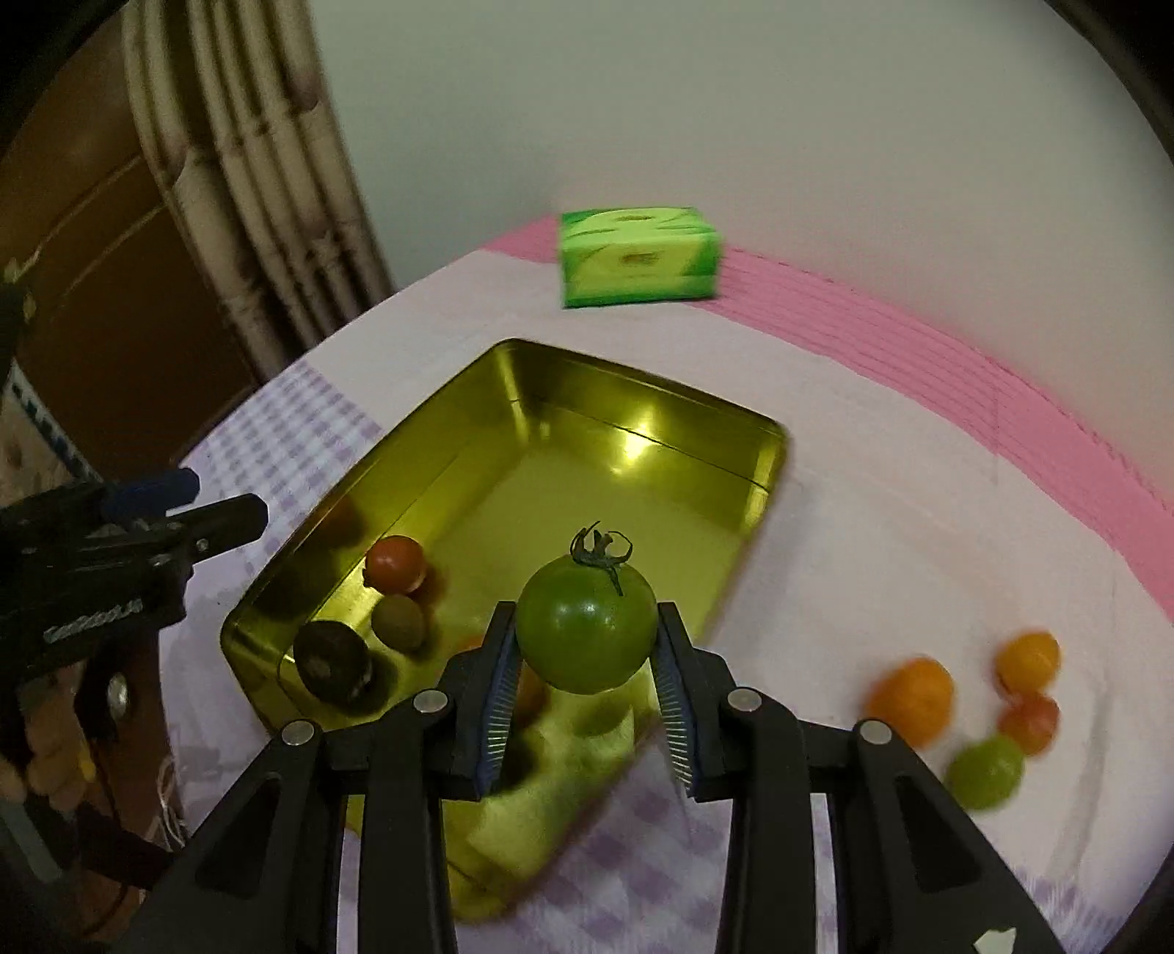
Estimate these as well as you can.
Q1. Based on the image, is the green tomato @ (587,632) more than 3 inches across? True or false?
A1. false

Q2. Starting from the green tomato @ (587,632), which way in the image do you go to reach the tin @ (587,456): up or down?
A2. up

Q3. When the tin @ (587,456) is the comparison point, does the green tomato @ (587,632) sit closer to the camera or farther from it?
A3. closer

